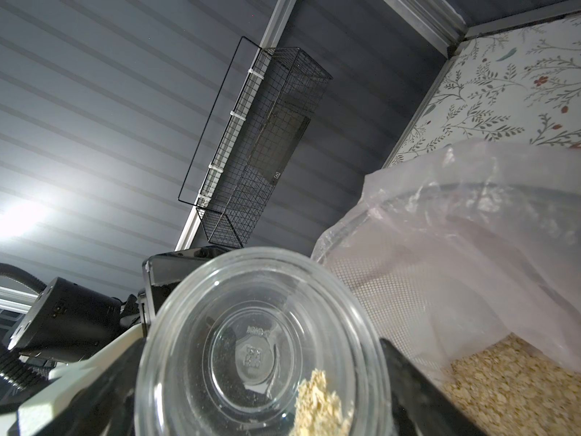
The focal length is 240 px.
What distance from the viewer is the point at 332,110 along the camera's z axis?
1.982 ft

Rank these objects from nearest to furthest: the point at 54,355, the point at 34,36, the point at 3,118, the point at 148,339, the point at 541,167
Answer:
the point at 148,339 < the point at 541,167 < the point at 54,355 < the point at 34,36 < the point at 3,118

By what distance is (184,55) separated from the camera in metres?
0.479

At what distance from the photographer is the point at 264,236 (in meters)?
0.687

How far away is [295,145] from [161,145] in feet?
1.016

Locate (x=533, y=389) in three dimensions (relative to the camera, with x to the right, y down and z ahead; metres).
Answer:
(0.237, 0.157, 0.271)

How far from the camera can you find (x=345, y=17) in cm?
53.4

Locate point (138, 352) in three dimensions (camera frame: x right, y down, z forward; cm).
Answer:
(-4.8, 3.9, 7.3)

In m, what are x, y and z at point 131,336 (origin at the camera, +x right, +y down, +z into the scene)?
(-0.116, 0.080, 0.166)

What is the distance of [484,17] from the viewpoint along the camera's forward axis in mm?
531

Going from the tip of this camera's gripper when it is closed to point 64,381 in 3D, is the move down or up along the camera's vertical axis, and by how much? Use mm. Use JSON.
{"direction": "down", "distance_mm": 30}

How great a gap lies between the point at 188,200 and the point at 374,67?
536mm

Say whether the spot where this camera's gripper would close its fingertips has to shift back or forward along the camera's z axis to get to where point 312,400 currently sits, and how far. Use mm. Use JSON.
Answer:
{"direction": "back", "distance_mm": 28}

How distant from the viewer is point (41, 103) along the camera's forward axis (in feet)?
1.449

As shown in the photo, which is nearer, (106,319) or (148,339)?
(148,339)

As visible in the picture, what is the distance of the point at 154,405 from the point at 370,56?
2.242 ft

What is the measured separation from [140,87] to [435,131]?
62.6 centimetres

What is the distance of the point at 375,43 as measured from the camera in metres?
0.571

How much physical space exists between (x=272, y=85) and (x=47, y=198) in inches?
22.44

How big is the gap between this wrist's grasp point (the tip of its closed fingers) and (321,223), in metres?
0.631

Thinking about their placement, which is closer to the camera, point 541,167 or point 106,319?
point 541,167

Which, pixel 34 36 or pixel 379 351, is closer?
pixel 379 351

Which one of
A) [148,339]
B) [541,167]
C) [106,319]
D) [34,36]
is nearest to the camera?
[148,339]

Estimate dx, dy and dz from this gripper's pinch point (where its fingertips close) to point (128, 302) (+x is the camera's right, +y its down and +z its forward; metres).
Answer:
(-0.157, 0.031, 0.140)

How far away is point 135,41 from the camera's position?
0.448 meters

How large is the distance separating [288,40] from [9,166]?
2.153 ft

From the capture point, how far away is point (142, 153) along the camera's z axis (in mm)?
524
